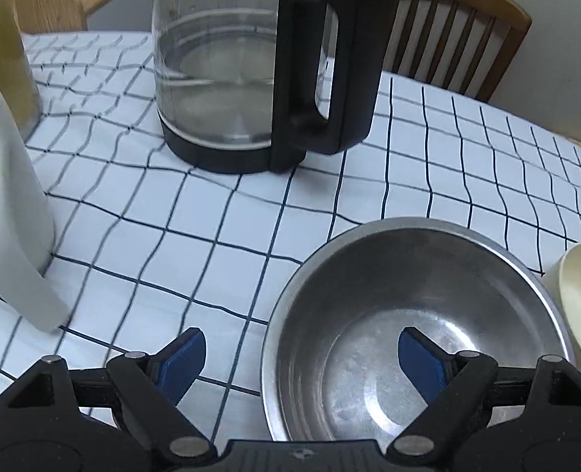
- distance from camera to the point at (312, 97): 9.4 in
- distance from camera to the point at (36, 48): 15.7 in
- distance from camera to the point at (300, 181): 11.9 in
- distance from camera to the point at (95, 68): 14.5 in
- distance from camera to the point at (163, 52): 9.1 in
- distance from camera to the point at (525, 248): 11.5 in
